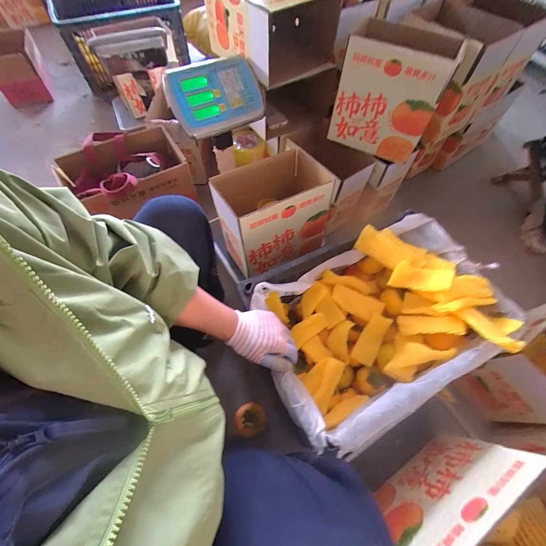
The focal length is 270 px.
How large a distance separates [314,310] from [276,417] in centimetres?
28.8

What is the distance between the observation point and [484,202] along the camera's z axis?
1.309 meters

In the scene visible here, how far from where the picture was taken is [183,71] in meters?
0.632

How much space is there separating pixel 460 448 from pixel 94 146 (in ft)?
3.879

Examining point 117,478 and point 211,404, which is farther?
point 211,404

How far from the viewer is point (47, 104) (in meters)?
1.229

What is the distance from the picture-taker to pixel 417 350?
1.761ft

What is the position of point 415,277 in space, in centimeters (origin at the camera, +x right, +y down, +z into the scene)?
(30.4, 1.0, 57.0)

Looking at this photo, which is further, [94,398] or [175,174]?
[175,174]

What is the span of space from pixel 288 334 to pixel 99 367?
353mm

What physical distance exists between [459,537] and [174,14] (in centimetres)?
161.0

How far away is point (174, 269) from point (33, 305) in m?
0.212

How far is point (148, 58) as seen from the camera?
2.713 feet

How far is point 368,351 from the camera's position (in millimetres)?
628

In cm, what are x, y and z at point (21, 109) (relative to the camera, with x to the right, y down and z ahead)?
(-120.7, -78.3, 128.1)

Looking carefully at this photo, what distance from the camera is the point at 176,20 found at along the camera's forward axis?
1021 mm

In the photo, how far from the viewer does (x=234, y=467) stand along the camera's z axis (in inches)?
14.75

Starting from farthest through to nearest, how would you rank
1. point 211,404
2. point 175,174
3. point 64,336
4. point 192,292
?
point 175,174, point 192,292, point 211,404, point 64,336

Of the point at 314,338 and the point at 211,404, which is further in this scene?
the point at 314,338

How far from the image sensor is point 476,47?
68.5 cm

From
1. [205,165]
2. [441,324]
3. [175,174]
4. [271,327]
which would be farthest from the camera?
[205,165]

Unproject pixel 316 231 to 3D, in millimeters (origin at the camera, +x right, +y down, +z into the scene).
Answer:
(125, -120, 776)

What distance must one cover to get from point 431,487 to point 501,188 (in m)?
1.351
